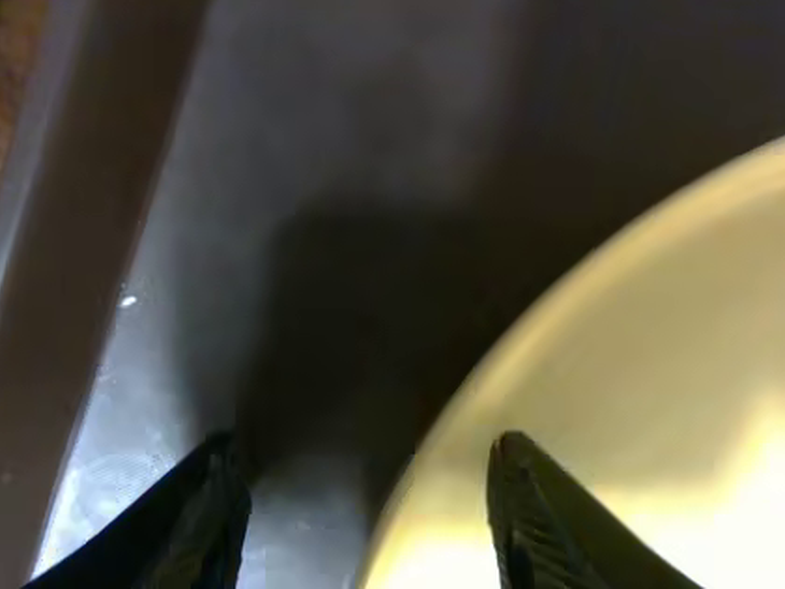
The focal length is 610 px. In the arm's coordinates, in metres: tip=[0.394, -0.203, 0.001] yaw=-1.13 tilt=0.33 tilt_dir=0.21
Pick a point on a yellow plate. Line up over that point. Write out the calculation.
Yellow plate: pixel (722, 371)
Where the gripper would land: (353, 458)
Gap right in the image ~ 0.055 m
Gap up in the image ~ 0.017 m
Image right, in the arm's axes = (cos(yaw), sin(yaw)) = (cos(-1.13), sin(-1.13)) = (0.427, -0.904)
Image up, in the arm's axes = (-sin(yaw), cos(yaw)) = (0.904, 0.427)
Move = gap right * image right + gap up * image up = 0.055 * (0.427, -0.904) + 0.017 * (0.904, 0.427) = (0.039, -0.042) m
New position = tip + move = (0.394, -0.203) + (0.039, -0.042) = (0.433, -0.245) m
Distance to move = sqrt(0.039**2 + (-0.042)**2) = 0.057 m
Lined up already (within 0.02 m)? 0.057 >= 0.02, so no
